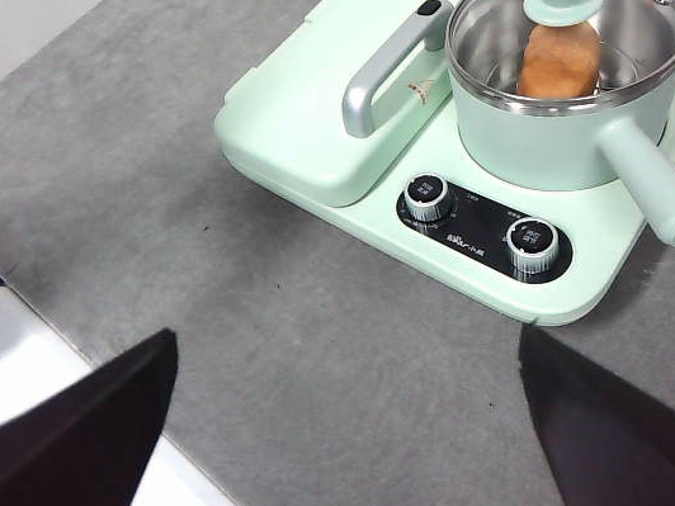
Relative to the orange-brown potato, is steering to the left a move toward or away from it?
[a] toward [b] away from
[b]
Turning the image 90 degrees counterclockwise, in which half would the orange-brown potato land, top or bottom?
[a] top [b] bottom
[a]
